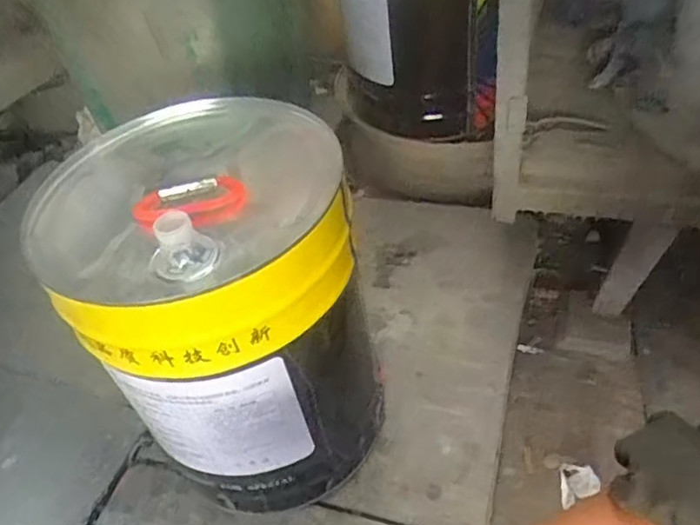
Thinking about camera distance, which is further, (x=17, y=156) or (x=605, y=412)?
(x=17, y=156)

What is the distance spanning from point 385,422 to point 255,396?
23.3cm

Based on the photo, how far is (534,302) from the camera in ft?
2.767

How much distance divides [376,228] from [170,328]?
0.578 m

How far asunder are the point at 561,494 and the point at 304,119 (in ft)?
1.587

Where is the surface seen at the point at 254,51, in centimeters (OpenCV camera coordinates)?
(-16.5, -36.4, 106.7)

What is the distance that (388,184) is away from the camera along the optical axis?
40.10 inches

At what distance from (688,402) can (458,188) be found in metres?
0.434

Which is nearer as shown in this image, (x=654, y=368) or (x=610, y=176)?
(x=610, y=176)

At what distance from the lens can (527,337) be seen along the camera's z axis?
2.684 ft

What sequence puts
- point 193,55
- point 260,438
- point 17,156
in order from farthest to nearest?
1. point 17,156
2. point 193,55
3. point 260,438

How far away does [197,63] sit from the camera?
86.3cm

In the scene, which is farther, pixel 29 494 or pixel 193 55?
pixel 193 55

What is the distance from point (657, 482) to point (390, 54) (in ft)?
2.148

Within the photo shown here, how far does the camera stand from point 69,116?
1205mm

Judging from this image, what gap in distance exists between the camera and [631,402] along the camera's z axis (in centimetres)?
74.0

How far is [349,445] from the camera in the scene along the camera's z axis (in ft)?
2.040

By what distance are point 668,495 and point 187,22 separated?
771mm

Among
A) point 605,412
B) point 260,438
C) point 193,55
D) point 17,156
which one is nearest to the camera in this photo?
point 260,438

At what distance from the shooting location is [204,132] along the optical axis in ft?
1.859

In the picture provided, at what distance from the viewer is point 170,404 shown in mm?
507

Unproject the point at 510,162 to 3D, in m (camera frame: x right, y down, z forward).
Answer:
(0.180, -0.112, 0.695)

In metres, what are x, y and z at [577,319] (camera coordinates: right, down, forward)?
(0.305, 0.076, 0.822)
